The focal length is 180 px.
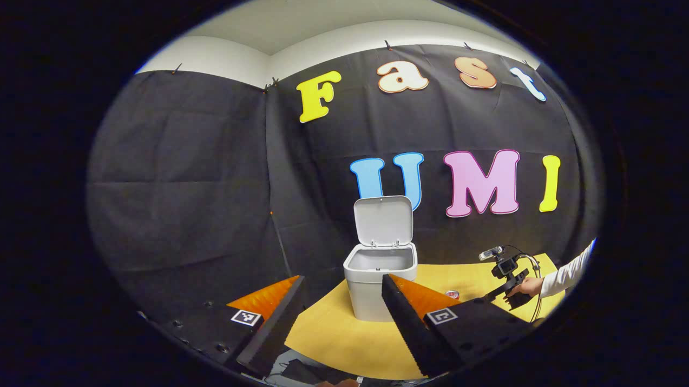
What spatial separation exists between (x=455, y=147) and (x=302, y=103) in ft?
2.728

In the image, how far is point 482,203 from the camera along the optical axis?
56.7 cm

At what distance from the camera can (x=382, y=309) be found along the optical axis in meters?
0.430

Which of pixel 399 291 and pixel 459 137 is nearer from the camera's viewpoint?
pixel 399 291

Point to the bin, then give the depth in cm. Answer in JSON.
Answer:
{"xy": [376, 280], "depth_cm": 40.8}

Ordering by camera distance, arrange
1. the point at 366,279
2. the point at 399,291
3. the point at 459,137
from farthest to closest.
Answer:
1. the point at 459,137
2. the point at 366,279
3. the point at 399,291

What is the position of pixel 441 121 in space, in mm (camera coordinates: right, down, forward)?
(401, -344, 581)

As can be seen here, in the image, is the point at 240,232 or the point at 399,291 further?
the point at 240,232

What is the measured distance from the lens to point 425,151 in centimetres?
64.7

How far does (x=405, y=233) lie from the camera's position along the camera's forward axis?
0.563 meters

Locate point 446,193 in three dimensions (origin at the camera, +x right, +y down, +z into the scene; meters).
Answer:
(0.431, -0.004, 0.645)

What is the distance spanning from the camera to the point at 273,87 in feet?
2.871

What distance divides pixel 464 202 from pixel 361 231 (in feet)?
1.523

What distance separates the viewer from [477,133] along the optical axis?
520 millimetres

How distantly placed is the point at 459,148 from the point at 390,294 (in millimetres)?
701

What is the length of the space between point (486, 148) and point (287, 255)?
1.200 meters

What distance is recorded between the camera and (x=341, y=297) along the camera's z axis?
63.9 centimetres

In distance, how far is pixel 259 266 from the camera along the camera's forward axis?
2.576ft
